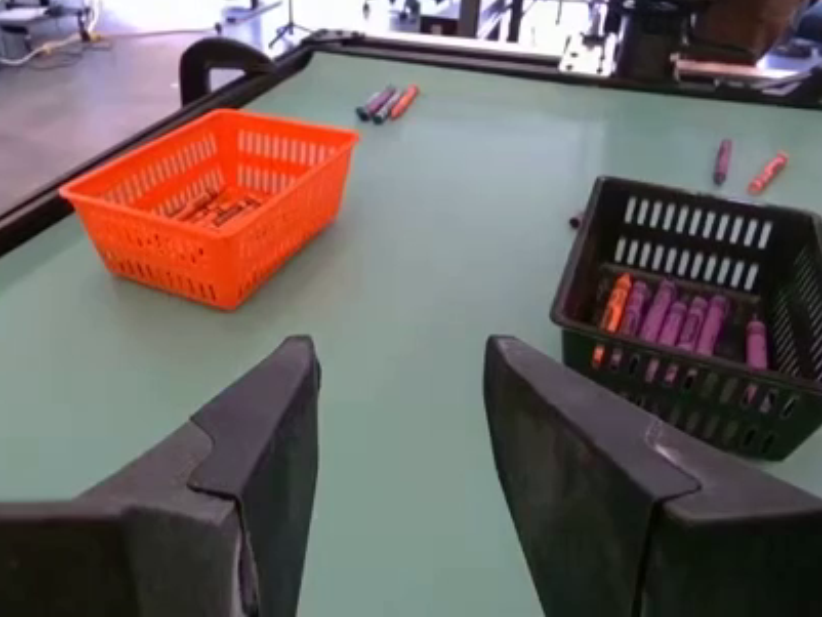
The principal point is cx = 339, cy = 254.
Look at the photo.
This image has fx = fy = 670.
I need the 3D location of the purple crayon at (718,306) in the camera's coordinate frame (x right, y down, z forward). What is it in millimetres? (210, 30, 366)
